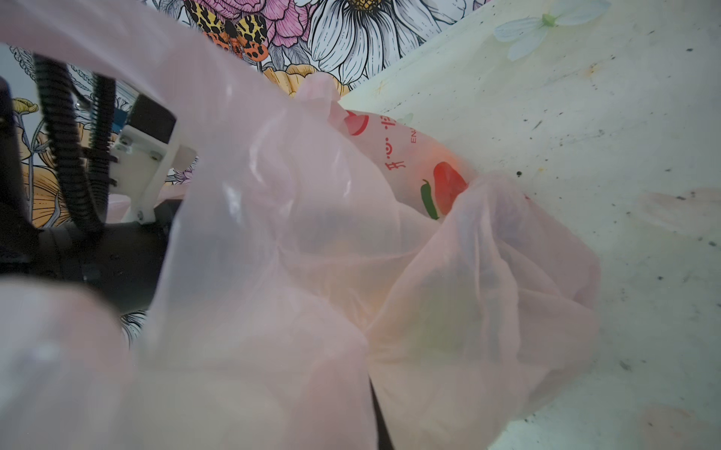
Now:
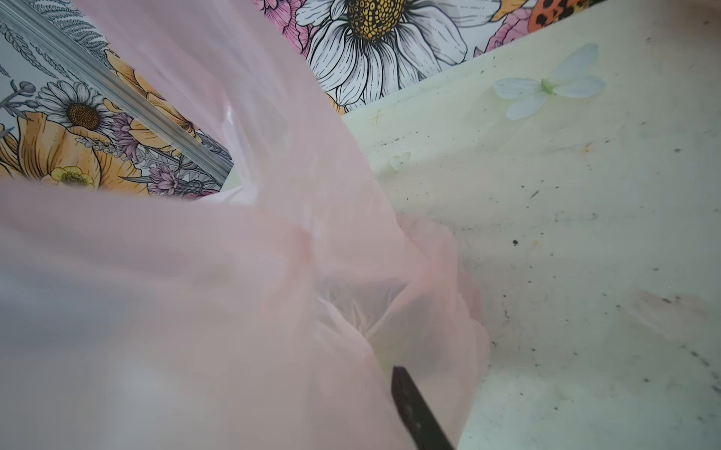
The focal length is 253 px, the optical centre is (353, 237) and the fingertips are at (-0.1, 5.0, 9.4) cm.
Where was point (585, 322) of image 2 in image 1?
[593, 235]
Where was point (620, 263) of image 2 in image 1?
[630, 171]
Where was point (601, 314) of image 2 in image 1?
[610, 224]
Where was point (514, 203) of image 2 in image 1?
[517, 137]
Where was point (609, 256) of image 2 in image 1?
[618, 167]
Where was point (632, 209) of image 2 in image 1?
[643, 117]
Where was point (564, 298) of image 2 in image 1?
[571, 216]
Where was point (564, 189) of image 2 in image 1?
[568, 114]
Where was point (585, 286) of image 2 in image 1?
[592, 200]
